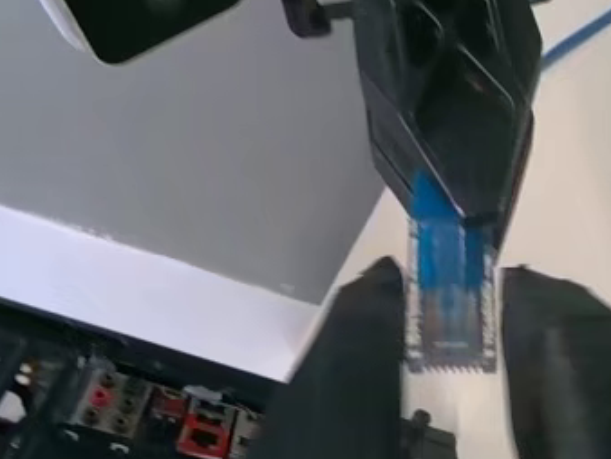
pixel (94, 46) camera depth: 0.16 m
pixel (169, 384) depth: 0.33 m
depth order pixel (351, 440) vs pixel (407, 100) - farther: pixel (407, 100)
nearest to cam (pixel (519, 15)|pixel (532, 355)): pixel (532, 355)
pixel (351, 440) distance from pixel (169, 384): 0.28 m
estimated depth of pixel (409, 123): 0.10 m
